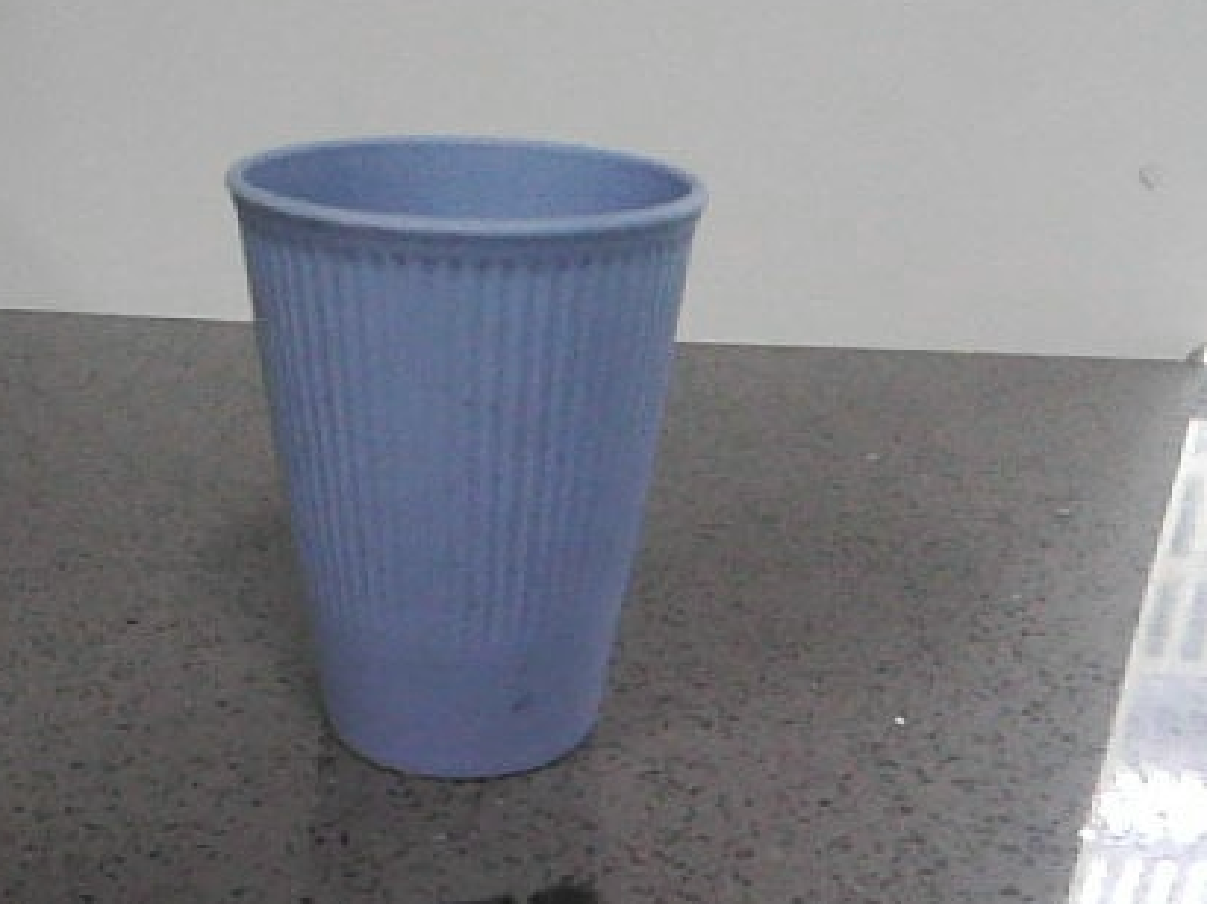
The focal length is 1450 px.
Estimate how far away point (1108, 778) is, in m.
0.287
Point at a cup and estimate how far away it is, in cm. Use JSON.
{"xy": [463, 452], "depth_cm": 23.3}
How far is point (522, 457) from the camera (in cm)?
23.6
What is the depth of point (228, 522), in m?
0.384
